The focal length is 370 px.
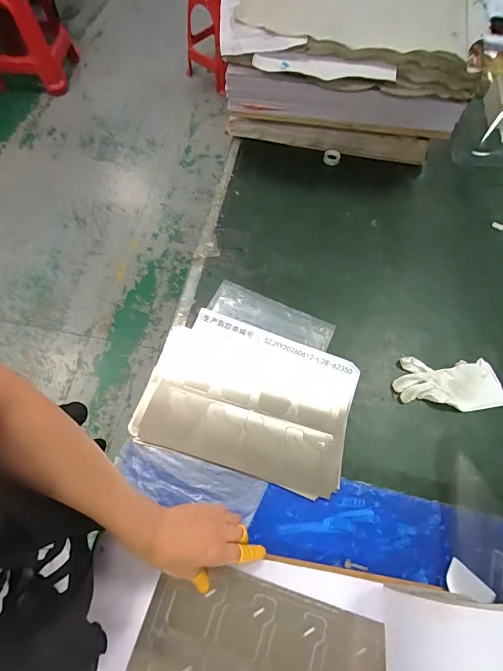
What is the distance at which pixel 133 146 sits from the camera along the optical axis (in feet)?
6.21

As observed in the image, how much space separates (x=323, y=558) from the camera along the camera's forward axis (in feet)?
1.65

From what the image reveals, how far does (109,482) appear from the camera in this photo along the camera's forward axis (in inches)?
14.47

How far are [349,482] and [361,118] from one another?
0.70 metres

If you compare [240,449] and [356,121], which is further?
[356,121]

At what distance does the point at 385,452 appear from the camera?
56.7 centimetres

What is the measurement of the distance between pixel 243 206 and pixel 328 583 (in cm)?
68.6

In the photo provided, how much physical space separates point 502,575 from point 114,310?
4.920 ft

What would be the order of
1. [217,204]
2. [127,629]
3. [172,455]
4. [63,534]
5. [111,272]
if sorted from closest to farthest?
[63,534], [127,629], [172,455], [217,204], [111,272]

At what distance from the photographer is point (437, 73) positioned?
0.64 metres

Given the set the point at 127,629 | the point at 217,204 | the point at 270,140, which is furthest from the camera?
the point at 270,140

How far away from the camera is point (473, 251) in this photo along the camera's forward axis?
2.464ft

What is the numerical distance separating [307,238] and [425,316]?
0.882 ft

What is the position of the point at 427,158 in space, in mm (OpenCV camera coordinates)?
(405, -407, 844)

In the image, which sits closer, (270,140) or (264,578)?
(264,578)

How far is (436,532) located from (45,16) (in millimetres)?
2865

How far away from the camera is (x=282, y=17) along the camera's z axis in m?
0.78

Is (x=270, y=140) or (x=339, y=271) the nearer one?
(x=339, y=271)

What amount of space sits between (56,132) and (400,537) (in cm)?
254.8

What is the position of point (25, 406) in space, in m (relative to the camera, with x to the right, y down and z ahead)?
(-0.185, 0.058, 0.300)

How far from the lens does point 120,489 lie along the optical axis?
37.4 cm

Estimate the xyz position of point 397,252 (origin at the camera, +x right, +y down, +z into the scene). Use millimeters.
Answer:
(293, -165, 735)

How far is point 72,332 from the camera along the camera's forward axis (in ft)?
4.93
